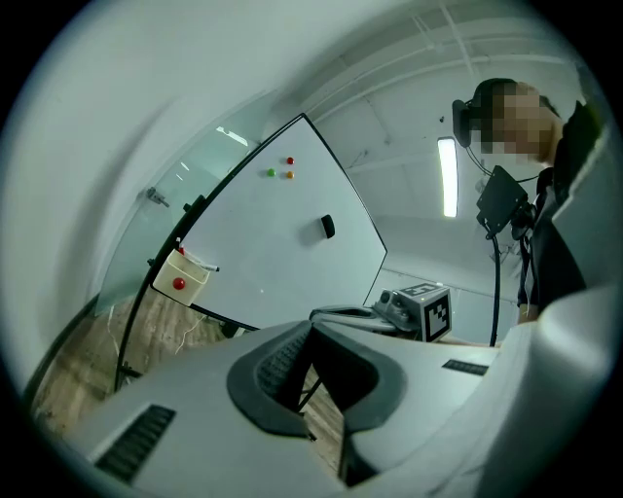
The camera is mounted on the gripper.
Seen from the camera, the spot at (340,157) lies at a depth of 2.61 meters.
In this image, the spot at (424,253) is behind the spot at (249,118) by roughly 1.60 meters.
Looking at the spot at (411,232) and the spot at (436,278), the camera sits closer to the spot at (436,278).
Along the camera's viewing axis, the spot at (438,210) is 2.46 meters out.
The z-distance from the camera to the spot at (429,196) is 2.34 meters.
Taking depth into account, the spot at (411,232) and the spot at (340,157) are 2.31 meters apart.
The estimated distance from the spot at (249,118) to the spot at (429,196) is 3.19 meters.
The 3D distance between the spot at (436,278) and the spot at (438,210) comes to 1.41 meters.
